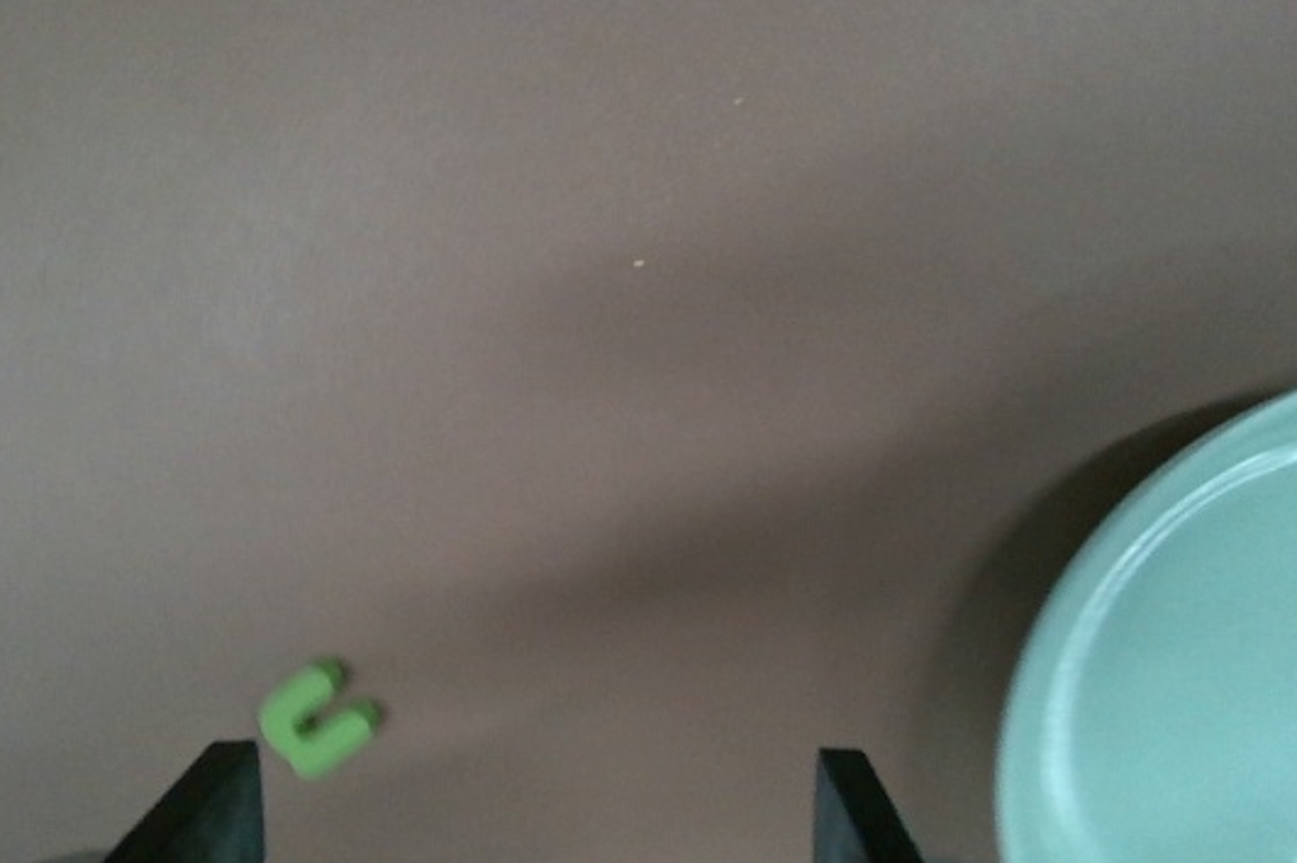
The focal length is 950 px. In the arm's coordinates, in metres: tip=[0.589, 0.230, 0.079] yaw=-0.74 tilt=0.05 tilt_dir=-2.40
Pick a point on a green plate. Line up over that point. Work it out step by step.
Green plate: pixel (1183, 776)
Spot straight below the gripper: (564, 604)
Gap right in the picture ≈ 0.163 m
Gap up in the picture ≈ -0.048 m
Picture right, in the arm's axes = (cos(yaw), sin(yaw)) = (cos(-0.74), sin(-0.74)) = (0.738, -0.674)
Picture up, in the arm's axes = (-sin(yaw), cos(yaw)) = (0.674, 0.738)
Move = gap right × picture right + gap up × picture up = 0.163 × (0.738, -0.674) + (-0.048) × (0.674, 0.738) = (0.088, -0.145) m
Goal = tip + move = (0.589, 0.230) + (0.088, -0.145) = (0.677, 0.085) m
Distance to move = √(0.088² + (-0.145)²) = 0.170 m
Lined up to begin with (within 0.02 m)? 0.170 ≥ 0.02, so no
